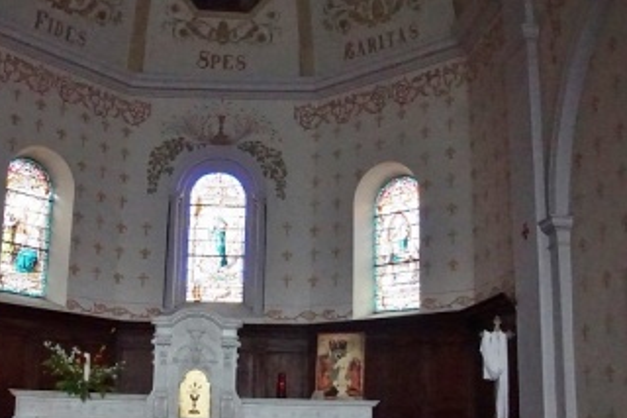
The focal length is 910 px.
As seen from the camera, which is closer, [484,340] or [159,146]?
[484,340]

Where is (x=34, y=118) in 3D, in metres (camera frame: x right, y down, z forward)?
(-5.11, -1.65, 16.34)

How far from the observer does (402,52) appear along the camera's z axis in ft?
55.7

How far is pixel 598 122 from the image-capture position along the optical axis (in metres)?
11.8

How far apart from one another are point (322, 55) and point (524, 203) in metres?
6.55

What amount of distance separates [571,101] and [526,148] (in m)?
1.05

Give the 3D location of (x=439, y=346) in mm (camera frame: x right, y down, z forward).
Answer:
(2064, 2255, 15051)

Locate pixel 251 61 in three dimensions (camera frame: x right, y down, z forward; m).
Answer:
(-1.26, -2.97, 18.42)

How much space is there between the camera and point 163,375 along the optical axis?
26.9ft

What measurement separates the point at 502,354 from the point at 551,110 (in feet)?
11.3

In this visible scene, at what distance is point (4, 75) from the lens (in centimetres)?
1599

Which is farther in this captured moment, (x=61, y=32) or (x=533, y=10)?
(x=61, y=32)

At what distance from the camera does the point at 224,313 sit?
17.2 metres

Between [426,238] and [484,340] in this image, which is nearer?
[484,340]

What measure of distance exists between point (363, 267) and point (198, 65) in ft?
17.3

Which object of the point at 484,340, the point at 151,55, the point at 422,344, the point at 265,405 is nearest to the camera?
the point at 265,405

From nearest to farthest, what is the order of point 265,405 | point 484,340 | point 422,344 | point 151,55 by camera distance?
point 265,405
point 484,340
point 422,344
point 151,55

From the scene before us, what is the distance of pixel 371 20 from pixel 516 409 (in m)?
8.17

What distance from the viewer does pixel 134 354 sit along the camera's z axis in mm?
16465

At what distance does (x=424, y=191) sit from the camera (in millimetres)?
16287

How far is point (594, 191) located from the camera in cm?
1177

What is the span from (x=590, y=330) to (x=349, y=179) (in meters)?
6.69

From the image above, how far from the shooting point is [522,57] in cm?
1346
